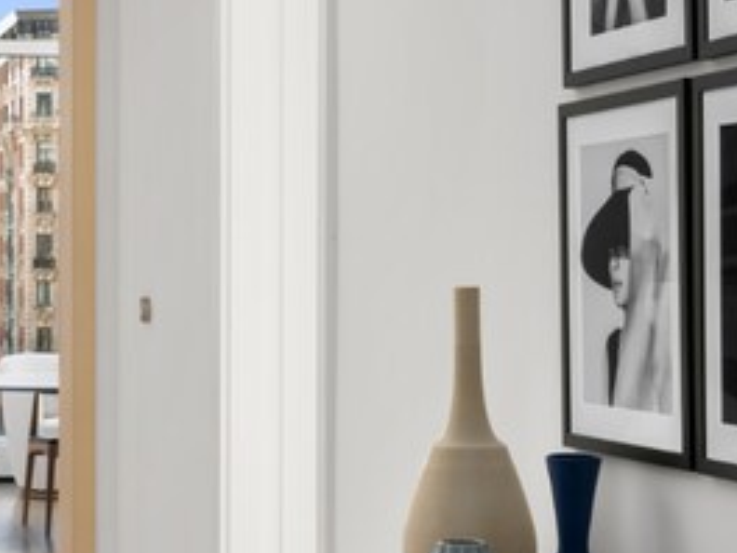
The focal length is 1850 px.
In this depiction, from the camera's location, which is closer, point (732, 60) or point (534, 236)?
point (732, 60)

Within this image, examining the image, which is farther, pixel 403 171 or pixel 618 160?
pixel 403 171

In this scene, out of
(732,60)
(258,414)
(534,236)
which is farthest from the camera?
(258,414)

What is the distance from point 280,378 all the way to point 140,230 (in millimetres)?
1115

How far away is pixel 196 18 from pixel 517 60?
2355 mm

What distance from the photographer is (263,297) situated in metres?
5.04

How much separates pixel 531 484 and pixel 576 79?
68 cm

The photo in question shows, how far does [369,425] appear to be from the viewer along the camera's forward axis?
3787mm

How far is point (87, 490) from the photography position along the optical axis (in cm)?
631

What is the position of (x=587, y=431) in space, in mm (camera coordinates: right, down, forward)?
(326, 231, 2789)

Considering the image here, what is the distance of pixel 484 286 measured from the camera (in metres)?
3.22

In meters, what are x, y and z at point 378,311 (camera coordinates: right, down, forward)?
(0.02, 0.07, 3.75)

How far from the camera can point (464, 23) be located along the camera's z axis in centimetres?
328

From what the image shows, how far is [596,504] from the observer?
2.83 metres

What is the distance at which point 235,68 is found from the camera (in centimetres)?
501

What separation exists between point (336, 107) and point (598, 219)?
1358mm

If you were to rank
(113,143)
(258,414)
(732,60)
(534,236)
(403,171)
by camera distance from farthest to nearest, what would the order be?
(113,143)
(258,414)
(403,171)
(534,236)
(732,60)

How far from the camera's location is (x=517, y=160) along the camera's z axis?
3.07 metres

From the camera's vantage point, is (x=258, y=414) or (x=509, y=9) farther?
(x=258, y=414)

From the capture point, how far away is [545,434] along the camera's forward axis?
2988 mm

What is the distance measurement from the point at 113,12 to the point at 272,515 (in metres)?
2.09

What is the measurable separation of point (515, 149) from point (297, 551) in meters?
2.21

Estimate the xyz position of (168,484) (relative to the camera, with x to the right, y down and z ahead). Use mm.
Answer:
(-609, 635, 5629)
